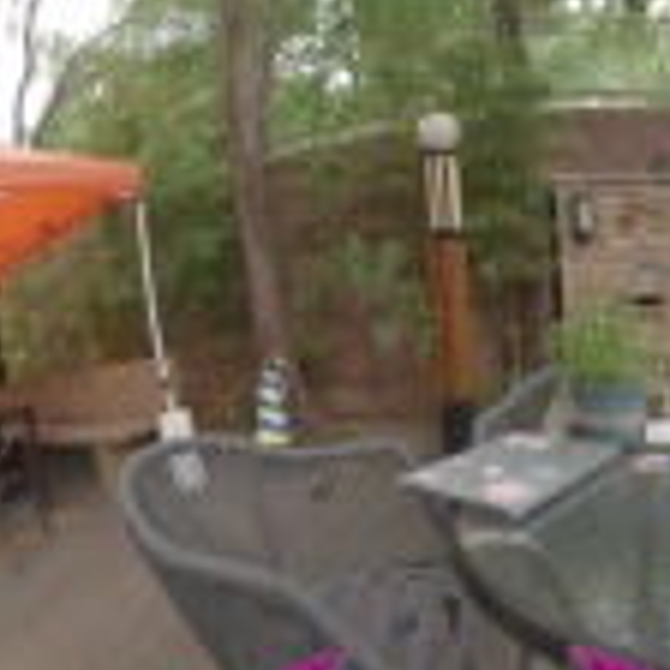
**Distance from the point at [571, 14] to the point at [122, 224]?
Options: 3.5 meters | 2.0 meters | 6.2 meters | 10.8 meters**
3.5 meters

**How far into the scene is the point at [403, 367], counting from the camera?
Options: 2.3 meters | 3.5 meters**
3.5 meters

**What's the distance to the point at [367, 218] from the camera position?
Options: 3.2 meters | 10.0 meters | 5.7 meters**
3.2 meters

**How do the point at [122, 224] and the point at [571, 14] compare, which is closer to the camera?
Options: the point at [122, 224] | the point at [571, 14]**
the point at [571, 14]

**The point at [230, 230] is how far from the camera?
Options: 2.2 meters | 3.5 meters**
3.5 meters

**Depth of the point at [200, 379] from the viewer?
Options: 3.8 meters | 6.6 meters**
3.8 meters

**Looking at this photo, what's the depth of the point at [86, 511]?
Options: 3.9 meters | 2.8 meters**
2.8 meters

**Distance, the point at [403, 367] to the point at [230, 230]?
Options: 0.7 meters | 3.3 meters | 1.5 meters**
1.5 meters

